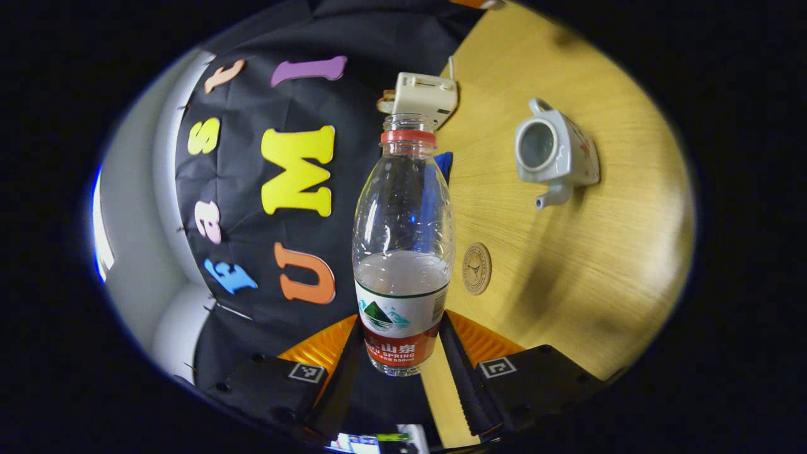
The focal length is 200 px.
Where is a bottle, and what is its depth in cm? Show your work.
Position in the image: (402, 252)
Opposite edges: (353, 248), (453, 242)
Size in the image = √((453 - 353)² + (248 - 242)²) = 100 px
Real size ≈ 5.3 cm
Distance from the camera = focal length · real size / size in the image = 200 · 5.3 / 100 = 10.6 cm
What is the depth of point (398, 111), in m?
0.38
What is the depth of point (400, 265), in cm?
9.7
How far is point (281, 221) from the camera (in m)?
0.65
